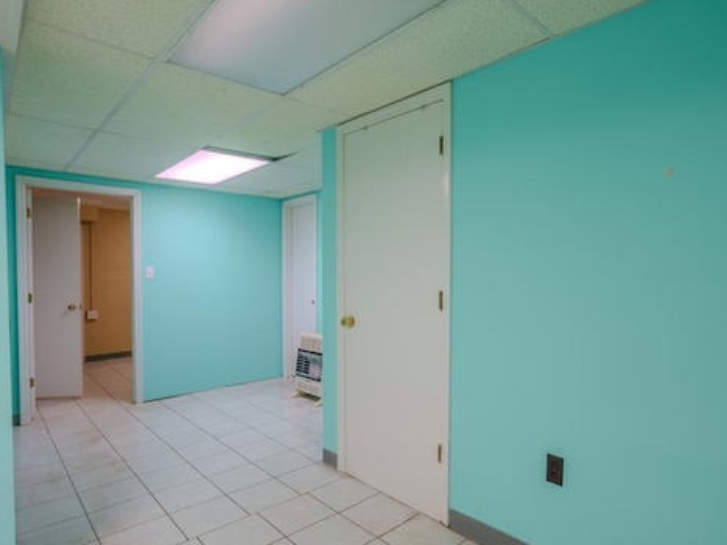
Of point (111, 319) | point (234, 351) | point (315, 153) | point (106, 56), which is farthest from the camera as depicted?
point (111, 319)

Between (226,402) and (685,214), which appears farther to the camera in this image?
(226,402)

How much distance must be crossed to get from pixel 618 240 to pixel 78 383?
5.51 meters

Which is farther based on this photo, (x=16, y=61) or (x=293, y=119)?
(x=293, y=119)

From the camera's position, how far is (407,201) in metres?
2.50

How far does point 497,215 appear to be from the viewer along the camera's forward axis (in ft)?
6.79

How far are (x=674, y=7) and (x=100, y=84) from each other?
2.63 m

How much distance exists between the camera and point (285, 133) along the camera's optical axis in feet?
10.2

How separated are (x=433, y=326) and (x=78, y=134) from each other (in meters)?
2.83

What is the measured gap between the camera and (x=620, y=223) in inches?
65.3

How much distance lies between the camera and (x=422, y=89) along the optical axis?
2.37m

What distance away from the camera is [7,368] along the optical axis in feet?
5.98

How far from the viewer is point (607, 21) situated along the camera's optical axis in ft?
5.50

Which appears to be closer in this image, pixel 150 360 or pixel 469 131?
pixel 469 131

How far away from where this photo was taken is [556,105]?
6.07ft

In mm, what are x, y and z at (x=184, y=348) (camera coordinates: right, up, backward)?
(-2011, -859, -4950)

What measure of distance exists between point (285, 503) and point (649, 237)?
7.94 feet

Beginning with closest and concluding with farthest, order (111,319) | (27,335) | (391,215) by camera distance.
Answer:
(391,215) < (27,335) < (111,319)

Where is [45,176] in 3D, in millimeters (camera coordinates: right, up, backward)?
(-2993, 903, -4247)

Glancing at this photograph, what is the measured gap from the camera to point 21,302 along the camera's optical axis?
4.22 m

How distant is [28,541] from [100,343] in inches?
208

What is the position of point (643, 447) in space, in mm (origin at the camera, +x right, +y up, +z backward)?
(1091, -681, -1586)

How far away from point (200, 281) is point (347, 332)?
279cm
